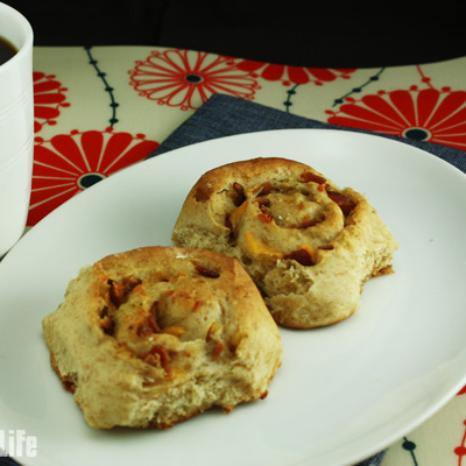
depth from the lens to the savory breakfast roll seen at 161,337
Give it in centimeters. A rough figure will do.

Around 41 cm.

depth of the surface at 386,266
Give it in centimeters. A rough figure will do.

Around 47 cm.

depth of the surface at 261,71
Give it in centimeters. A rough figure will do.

Around 67 cm.

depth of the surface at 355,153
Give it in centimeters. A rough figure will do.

Around 53 cm.

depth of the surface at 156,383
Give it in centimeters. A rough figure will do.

Around 40 cm.

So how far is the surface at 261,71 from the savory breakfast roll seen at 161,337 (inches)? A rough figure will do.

Around 12 in.

